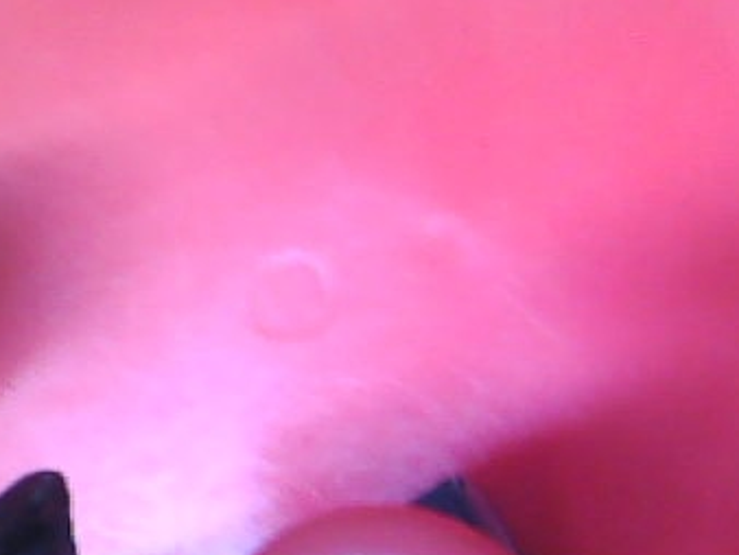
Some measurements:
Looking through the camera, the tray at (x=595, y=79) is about 18 cm away.
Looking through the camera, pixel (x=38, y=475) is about 11 cm away.
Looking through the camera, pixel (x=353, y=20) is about 19 cm away.
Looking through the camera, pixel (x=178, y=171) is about 19 cm away.
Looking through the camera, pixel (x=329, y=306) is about 18 cm away.
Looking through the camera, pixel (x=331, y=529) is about 11 cm away.
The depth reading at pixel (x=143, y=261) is 18 cm.
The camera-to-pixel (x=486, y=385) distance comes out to 17 cm.
